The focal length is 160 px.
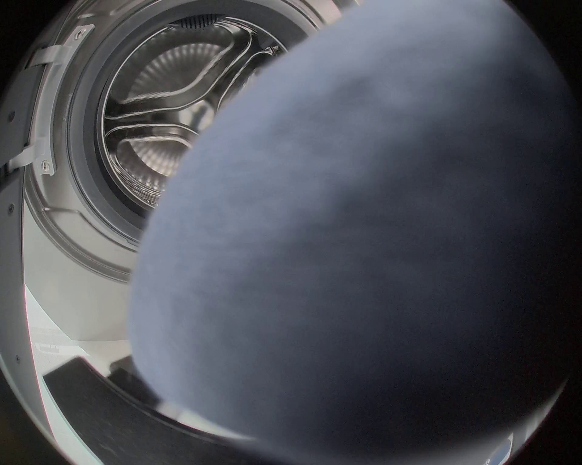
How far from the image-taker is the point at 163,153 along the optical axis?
0.30 metres

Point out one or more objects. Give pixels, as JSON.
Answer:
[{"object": "steel drum", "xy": [158, 122]}, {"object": "cloth", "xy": [363, 272]}]

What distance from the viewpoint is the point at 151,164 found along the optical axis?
284 millimetres

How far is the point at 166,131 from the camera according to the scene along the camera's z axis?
269 millimetres

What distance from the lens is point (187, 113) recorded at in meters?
0.27
